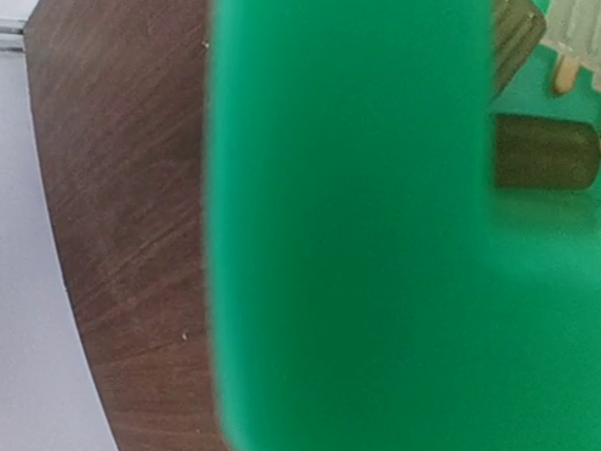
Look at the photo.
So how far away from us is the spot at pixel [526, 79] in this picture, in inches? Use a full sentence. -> From where the picture was taken, the spot at pixel [526, 79] is about 3.6 inches away.
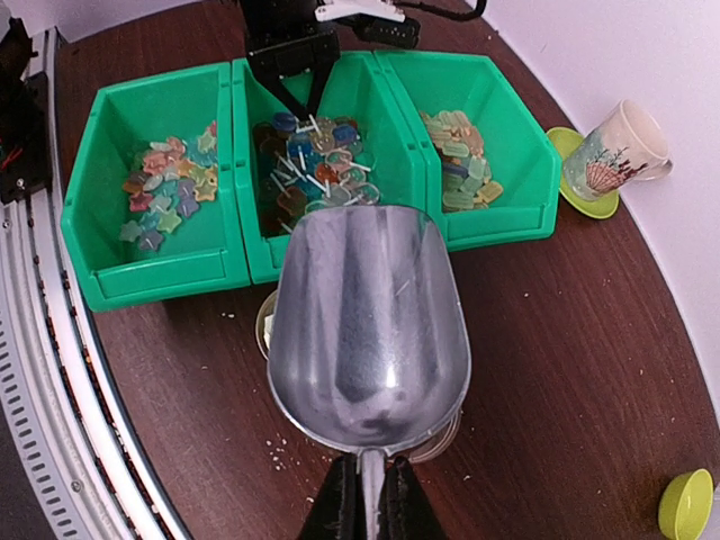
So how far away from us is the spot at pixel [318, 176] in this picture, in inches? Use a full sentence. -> From where the picture was taken, the spot at pixel [318, 176] is about 12.2 inches away.
